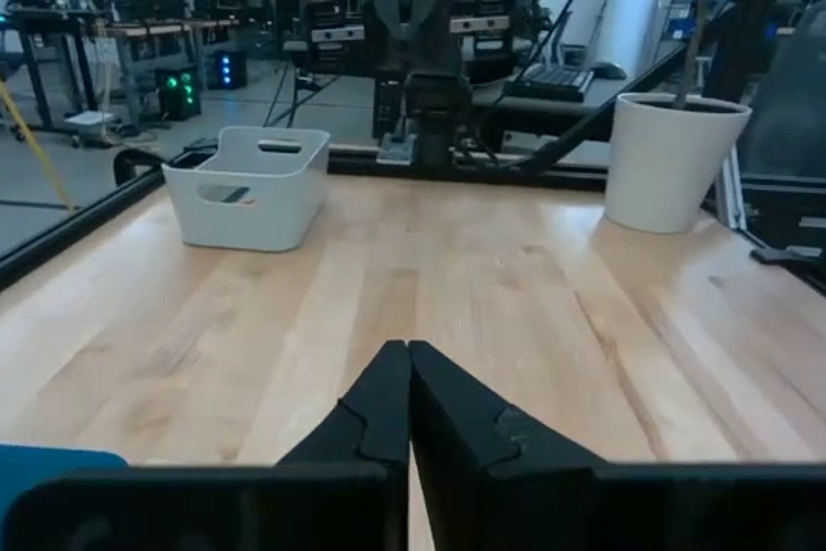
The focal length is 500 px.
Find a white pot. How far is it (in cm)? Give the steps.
Position in the image: (669, 158)
Opposite edges: (664, 233), (685, 96)
Span in the image = √((685 − 664)² + (233 − 96)²) = 139 px
Real span ≈ 15.7 cm
Depth = focal length × real span / span in the image = 500 × 15.7 / 139 = 56.5 cm
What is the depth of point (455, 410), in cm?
7.3
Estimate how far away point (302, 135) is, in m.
0.60
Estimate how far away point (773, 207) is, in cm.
69.4
